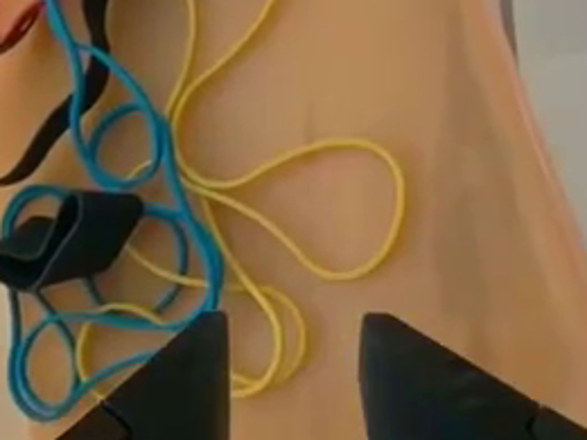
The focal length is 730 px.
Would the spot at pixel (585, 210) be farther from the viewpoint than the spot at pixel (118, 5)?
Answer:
no
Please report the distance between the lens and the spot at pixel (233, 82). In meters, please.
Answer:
around 0.217 metres
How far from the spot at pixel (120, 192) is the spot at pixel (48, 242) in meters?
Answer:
around 0.027 metres
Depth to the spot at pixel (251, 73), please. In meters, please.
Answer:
around 0.215 metres
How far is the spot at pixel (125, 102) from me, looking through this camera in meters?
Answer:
around 0.228 metres
